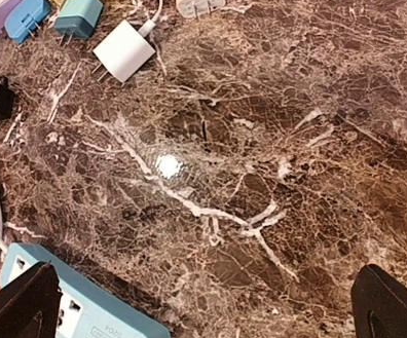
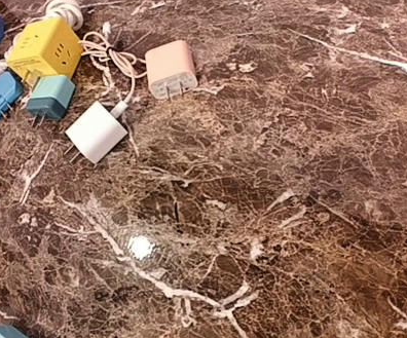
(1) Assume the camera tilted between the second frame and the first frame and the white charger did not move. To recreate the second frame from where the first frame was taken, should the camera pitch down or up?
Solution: up
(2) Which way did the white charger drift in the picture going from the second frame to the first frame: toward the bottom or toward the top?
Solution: toward the top
